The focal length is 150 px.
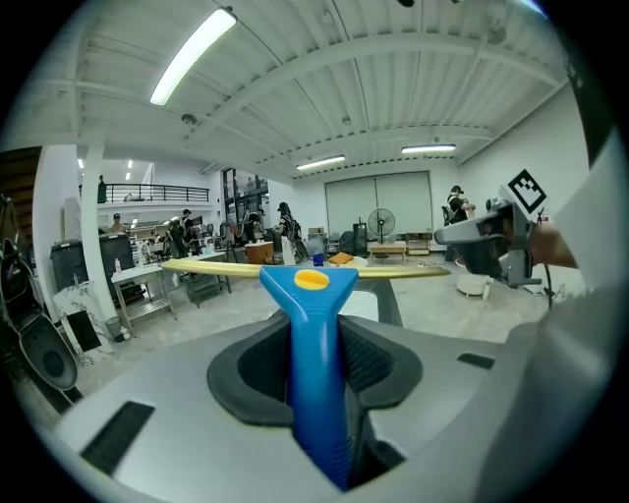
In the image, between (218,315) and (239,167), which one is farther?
(239,167)

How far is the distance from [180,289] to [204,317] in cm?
123.1

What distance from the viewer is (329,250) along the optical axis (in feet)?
16.536

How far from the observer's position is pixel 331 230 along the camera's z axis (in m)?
5.298

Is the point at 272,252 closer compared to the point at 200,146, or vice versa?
the point at 200,146

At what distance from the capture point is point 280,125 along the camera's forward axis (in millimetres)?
2112

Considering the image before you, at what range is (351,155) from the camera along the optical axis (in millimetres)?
3654

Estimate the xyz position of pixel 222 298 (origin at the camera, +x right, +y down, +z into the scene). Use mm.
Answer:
(-1597, 901, 2301)

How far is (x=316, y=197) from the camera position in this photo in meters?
5.194

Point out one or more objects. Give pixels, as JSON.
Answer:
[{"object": "blue handle", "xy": [313, 325]}]

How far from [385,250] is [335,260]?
4.333 ft

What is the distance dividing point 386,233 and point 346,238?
4.179 feet

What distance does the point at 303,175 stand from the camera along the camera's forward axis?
5027mm

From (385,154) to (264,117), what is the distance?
10.916 ft

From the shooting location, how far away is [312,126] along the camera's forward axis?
7.325 ft

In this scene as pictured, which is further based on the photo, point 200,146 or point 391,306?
point 200,146

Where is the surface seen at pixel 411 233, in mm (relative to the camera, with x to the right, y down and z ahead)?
(3109, -443, 4182)

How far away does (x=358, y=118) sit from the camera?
2.021m
